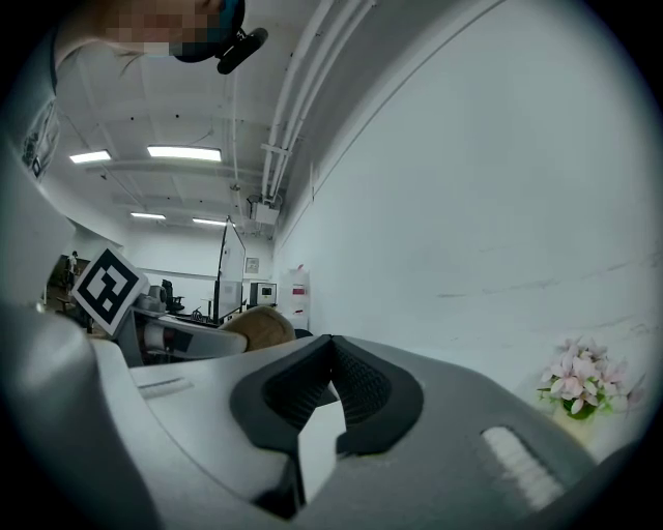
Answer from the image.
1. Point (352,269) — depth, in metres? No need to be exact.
0.88m.
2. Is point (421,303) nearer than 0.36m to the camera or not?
No.
